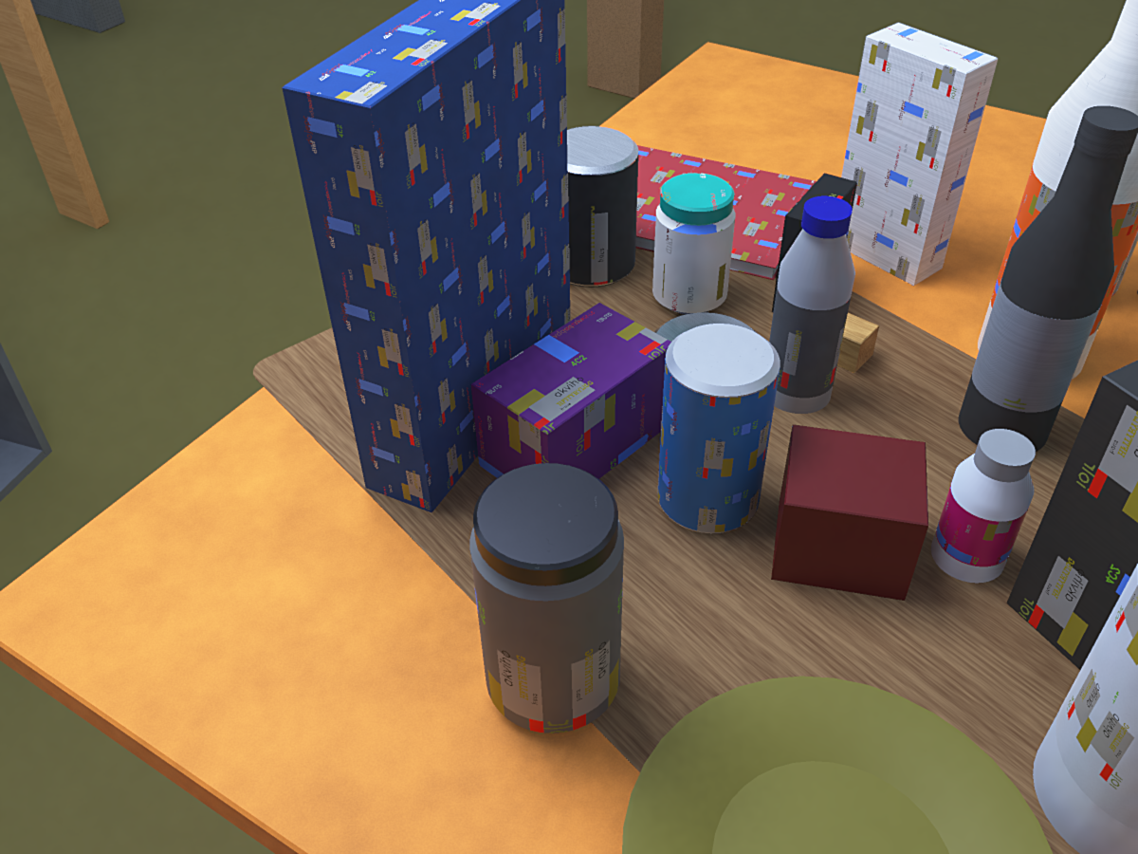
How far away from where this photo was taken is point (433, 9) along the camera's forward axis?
1.913ft

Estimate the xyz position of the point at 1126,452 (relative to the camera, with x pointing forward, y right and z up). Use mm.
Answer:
(509, 269, -12)

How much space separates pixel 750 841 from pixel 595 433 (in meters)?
0.264

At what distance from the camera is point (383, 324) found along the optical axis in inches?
23.20

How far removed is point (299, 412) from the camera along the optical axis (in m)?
0.761

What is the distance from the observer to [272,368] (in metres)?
0.799

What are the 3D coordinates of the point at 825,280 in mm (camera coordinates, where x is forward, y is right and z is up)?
(677, 165, 94)

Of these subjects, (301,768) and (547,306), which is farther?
(547,306)

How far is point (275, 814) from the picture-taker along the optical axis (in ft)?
1.754

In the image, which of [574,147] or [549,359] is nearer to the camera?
[549,359]

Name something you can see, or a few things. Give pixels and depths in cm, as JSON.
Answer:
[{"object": "can", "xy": [716, 426], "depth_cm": 60.3}, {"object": "box", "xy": [436, 219], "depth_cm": 58.1}]

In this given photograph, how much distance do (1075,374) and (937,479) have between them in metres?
0.164

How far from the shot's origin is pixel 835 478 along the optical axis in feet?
1.996

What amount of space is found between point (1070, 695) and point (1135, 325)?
42.7cm

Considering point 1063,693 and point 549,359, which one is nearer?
point 1063,693

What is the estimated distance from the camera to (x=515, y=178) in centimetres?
65.2

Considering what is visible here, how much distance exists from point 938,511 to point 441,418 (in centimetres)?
32.4

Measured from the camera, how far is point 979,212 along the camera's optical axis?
94.8 centimetres
